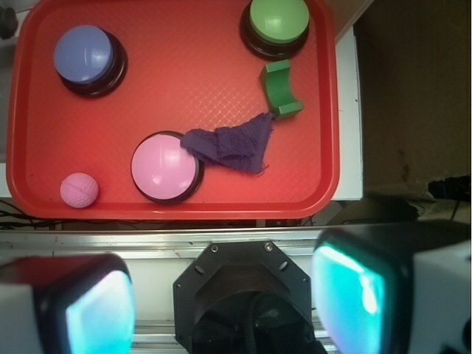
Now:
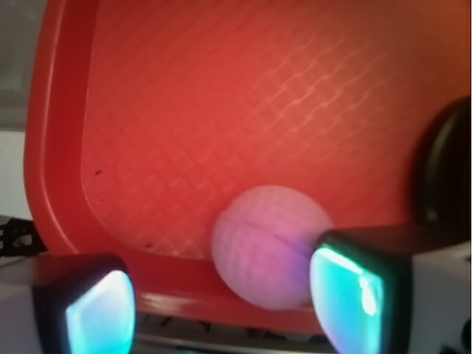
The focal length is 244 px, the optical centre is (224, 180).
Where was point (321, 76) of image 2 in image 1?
[98, 137]
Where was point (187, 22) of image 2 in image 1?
[56, 122]
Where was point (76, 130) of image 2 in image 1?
[23, 161]
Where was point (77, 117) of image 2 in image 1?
[23, 157]
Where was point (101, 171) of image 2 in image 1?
[32, 174]
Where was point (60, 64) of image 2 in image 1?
[16, 140]
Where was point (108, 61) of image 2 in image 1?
[32, 137]
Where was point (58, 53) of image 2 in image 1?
[15, 137]
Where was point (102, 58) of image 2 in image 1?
[30, 136]
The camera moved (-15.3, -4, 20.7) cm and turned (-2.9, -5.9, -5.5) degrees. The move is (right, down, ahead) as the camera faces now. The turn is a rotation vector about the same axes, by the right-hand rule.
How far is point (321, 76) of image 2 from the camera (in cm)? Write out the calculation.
Same point in image 1: (98, 137)
Lens distortion: small
Corrected for the turn = (98, 137) rotated by (2.9, 5.9, 5.5) degrees = (132, 116)
Shift in x = 132 - 321 = -189 px
Pixels from centre = 132 - 224 = -92 px
Depth = (focal length * move right - pixels from centre * move ahead) / shift = (244 * (-15.3) - (-92) * 20.7) / (-189) = (-3733.2 - (-1904.4)) / (-189) = -1828.8 / (-189) = 9.7 cm
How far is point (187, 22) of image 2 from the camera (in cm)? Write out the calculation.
Same point in image 1: (56, 122)
Lens distortion: too large to triangulate
Depth: about 9.6 cm
